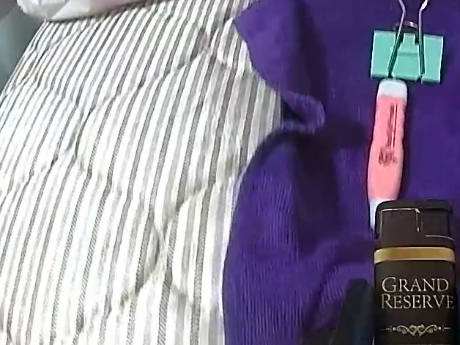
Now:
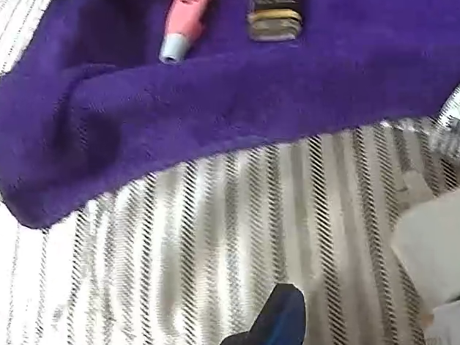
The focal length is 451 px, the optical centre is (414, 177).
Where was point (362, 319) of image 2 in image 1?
out of view
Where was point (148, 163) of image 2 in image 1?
hidden
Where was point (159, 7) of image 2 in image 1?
[344, 154]
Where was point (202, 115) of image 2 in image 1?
hidden
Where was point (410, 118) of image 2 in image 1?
out of view
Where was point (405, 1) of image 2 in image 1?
out of view
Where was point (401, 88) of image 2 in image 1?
out of view
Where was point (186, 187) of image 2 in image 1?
out of view
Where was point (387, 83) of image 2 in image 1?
out of view
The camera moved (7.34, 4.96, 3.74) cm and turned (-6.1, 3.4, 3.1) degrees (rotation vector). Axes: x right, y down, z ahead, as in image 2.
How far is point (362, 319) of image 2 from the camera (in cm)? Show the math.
In image 1: out of view, so can't triangulate
Estimated depth ≈ 13.5 cm
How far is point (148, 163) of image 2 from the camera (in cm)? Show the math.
In image 1: hidden, so can't triangulate
Estimated depth ≈ 14.4 cm
